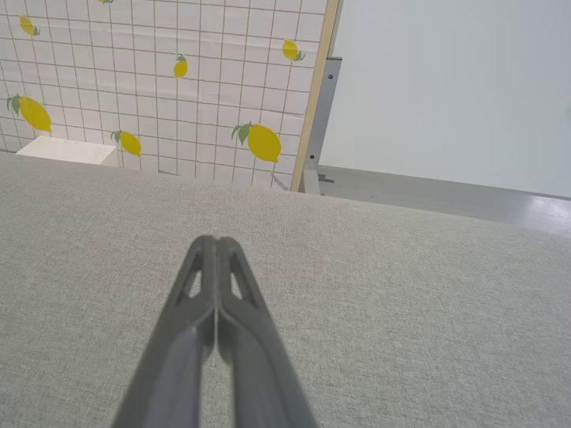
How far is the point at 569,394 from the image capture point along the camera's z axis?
288 mm

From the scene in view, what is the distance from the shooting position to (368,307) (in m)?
0.311

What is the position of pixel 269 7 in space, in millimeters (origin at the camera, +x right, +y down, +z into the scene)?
(-31, -401, 764)

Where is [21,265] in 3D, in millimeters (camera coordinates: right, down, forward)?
(-205, 41, 271)

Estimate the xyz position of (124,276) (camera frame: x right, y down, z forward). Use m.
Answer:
(-0.123, 0.049, 0.285)

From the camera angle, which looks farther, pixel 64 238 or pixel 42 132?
pixel 42 132

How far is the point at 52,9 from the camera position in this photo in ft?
2.466

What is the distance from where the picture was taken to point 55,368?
0.214 meters

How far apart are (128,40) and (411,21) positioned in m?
0.626

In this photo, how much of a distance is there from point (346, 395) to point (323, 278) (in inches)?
3.94

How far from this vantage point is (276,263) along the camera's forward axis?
13.09 inches

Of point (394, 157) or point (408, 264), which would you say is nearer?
point (408, 264)

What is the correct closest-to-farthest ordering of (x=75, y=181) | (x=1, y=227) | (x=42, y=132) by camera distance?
(x=1, y=227)
(x=75, y=181)
(x=42, y=132)

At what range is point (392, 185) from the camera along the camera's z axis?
1.170 m

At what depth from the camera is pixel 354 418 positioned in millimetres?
234

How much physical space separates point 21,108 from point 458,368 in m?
1.043

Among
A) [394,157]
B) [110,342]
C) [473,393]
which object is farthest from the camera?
[394,157]

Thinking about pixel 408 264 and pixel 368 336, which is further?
pixel 408 264

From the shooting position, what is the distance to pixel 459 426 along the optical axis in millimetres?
247

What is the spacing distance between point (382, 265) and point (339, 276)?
45 mm

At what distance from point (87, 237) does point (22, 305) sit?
0.277ft

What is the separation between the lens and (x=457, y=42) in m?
0.959

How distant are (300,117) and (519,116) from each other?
54.4 centimetres
